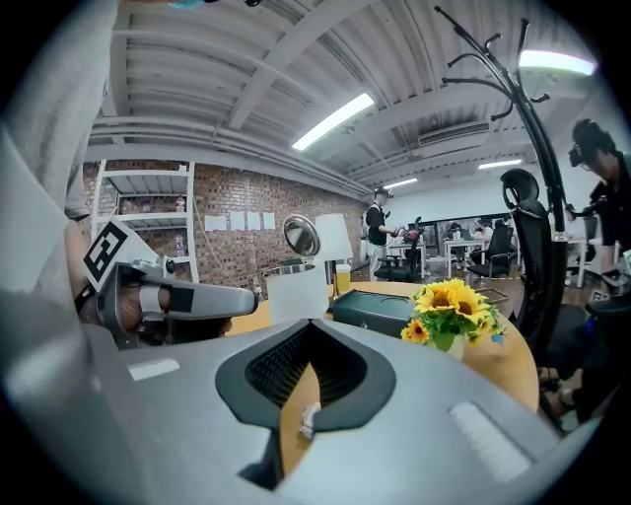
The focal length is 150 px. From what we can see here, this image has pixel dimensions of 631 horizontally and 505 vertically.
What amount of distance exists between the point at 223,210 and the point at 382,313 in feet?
7.564

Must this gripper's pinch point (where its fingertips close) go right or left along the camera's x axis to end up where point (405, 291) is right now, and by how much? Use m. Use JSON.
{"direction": "right", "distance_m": 0.449}

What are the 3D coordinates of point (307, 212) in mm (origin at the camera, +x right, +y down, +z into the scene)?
(-139, -751, 3149)

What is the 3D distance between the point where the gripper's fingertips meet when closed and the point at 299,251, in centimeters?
33.1

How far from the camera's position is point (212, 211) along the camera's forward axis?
1.847 metres

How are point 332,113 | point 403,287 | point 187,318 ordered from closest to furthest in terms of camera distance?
point 187,318 < point 403,287 < point 332,113

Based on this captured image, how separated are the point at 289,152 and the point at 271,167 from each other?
49.5 centimetres

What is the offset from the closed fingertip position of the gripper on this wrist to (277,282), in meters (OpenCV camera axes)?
(-0.072, 0.024, 0.212)

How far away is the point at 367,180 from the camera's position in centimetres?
456.8

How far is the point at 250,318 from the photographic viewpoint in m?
0.572

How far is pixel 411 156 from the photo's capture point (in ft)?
8.626

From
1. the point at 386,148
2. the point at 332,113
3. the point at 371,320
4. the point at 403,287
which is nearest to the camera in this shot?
the point at 371,320

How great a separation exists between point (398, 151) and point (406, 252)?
2667 mm

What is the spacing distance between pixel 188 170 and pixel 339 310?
2511 mm

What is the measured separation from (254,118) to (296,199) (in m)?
1.631

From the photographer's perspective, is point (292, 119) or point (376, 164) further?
point (376, 164)

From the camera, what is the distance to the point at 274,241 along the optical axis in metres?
2.576

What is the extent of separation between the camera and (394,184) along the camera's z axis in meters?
3.609

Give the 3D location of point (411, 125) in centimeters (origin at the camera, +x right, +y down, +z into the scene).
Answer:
(174.5, -216.9, 192.7)

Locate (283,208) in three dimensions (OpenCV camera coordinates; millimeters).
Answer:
(-568, -735, 2738)

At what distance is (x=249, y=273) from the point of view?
2220mm

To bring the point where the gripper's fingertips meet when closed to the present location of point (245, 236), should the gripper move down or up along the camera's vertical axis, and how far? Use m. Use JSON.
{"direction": "up", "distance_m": 0.229}

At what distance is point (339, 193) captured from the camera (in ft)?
13.323

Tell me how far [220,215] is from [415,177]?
5.231 metres

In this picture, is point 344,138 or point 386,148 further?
point 386,148

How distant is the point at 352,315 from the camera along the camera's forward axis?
0.410 m
